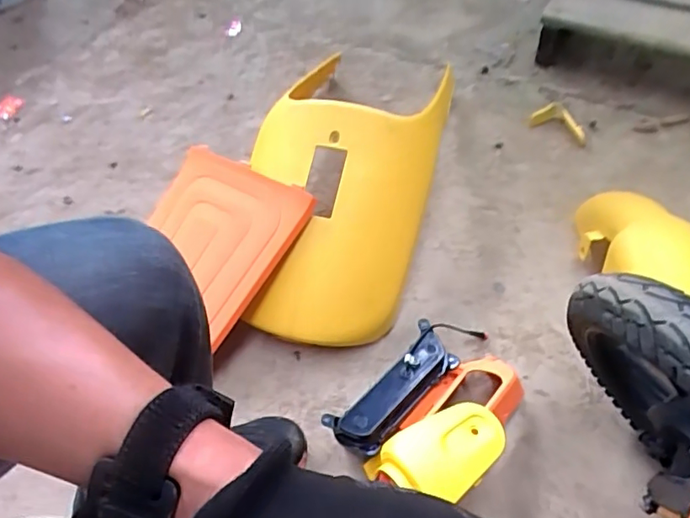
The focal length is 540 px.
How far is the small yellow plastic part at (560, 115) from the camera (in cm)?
106.0
